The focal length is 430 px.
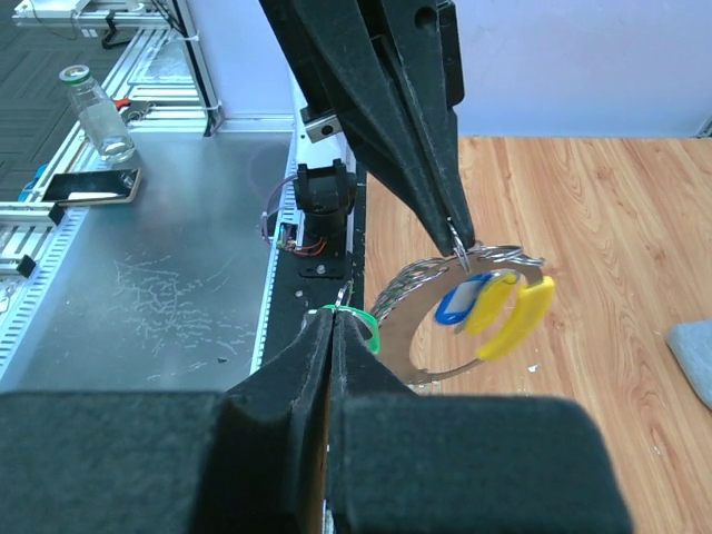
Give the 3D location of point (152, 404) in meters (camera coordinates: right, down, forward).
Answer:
(-0.015, 0.011, 0.033)

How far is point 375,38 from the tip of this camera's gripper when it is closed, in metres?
0.101

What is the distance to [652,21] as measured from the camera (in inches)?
28.43

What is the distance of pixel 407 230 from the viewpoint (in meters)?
0.714

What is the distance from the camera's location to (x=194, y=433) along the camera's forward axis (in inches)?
1.24

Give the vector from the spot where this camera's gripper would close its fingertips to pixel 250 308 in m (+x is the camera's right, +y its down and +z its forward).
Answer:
(-0.142, 0.045, 0.482)

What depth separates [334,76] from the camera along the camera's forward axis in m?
0.165

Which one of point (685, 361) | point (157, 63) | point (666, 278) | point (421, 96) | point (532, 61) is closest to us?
point (421, 96)

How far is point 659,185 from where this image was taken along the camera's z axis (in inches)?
30.00

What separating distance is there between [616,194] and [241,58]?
0.718 metres

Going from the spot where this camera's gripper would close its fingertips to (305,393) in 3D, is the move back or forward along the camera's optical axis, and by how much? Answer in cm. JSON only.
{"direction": "back", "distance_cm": 7.0}

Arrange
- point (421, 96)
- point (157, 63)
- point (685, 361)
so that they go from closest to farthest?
point (421, 96) → point (685, 361) → point (157, 63)

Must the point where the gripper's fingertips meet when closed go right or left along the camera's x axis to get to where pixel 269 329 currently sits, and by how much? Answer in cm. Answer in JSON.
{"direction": "left", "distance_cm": 11.0}

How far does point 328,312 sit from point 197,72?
0.810m

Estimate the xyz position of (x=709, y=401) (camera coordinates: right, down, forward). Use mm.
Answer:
(437, 167, 524)

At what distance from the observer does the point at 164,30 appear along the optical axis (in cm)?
113.1

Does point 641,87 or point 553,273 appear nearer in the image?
point 553,273

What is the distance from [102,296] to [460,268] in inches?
24.85

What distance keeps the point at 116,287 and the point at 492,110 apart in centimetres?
75.8

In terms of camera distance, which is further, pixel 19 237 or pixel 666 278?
pixel 19 237

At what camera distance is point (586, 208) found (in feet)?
2.408

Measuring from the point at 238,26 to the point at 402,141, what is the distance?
28.68 inches

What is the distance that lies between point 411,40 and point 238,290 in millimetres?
550

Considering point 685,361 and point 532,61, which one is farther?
point 532,61

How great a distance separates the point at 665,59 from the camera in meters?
0.772

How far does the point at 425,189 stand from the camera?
0.161 meters

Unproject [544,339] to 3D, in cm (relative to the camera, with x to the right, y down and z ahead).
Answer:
(26.5, 10.4, 59.4)
